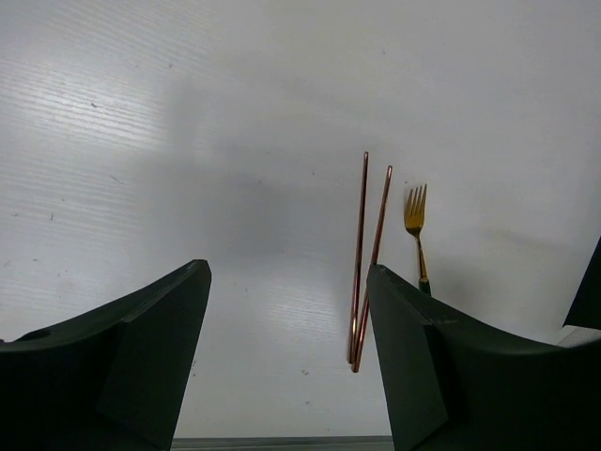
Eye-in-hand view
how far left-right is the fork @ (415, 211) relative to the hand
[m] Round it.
0.12 m to the right, approximately.

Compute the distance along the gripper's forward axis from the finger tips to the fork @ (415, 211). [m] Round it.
I'd say 0.18 m.

